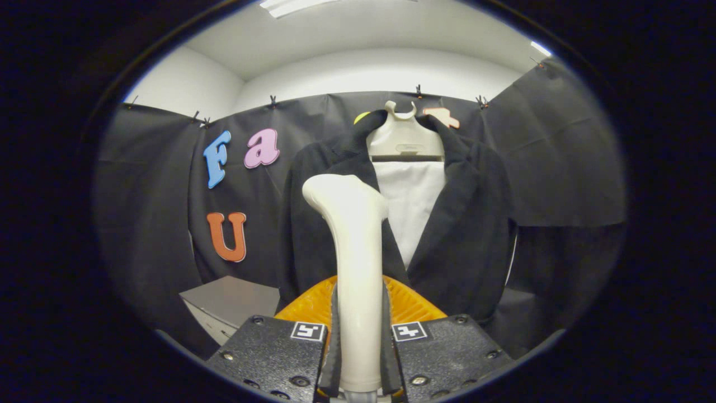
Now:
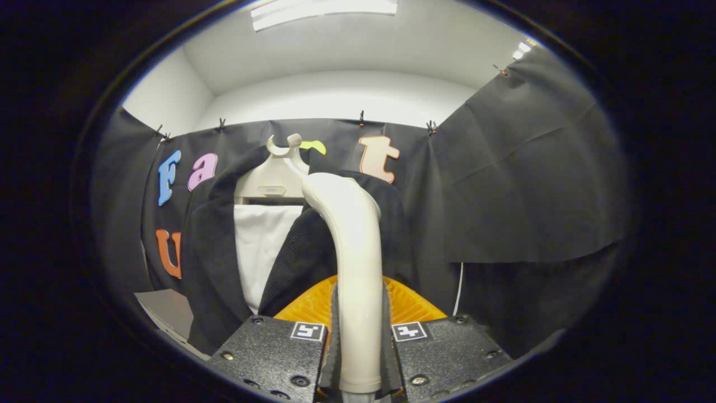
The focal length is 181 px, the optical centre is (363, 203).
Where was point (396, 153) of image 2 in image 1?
[456, 123]
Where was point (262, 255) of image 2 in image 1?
[411, 208]
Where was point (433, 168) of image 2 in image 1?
[489, 138]
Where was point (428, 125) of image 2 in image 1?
[478, 100]
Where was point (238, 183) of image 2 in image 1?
[367, 143]
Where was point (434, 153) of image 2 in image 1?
[488, 124]
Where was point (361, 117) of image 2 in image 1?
[418, 91]
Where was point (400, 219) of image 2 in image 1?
[504, 176]
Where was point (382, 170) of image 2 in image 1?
hidden
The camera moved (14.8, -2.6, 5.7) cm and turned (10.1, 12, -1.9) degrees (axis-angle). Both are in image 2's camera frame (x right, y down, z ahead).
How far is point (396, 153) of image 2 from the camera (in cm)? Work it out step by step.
Match in image 1: (456, 123)
Lens distortion: too large to triangulate
Depth ≈ 77.3 cm
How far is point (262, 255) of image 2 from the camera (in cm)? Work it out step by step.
Match in image 1: (411, 208)
Lens distortion: too large to triangulate
Depth ≈ 19.7 cm
